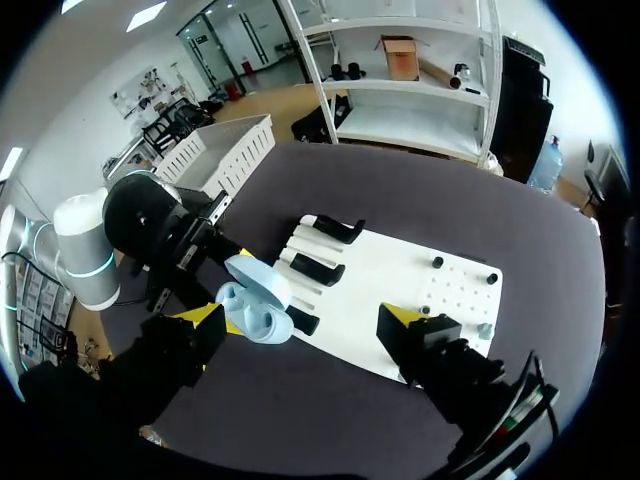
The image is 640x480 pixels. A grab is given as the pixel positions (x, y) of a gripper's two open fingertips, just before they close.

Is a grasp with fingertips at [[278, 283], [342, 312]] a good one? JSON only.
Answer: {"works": false, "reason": "misses"}

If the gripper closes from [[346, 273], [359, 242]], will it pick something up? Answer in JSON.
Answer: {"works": false, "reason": "finger_hits_object"}

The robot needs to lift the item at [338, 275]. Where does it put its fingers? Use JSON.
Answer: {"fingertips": [[312, 290], [327, 259]]}

